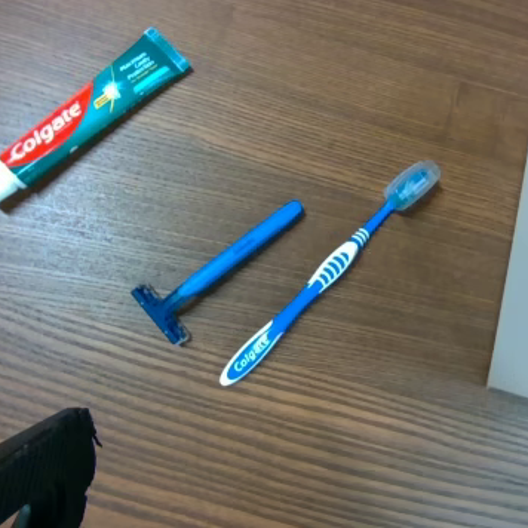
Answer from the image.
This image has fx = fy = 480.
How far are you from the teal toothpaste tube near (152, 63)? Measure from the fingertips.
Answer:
27.6 centimetres
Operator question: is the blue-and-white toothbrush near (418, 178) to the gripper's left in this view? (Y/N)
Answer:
N
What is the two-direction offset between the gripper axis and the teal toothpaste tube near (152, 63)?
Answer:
left by 10.9 centimetres, up by 5.3 centimetres
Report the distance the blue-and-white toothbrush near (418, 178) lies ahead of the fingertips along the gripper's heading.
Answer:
22.6 centimetres
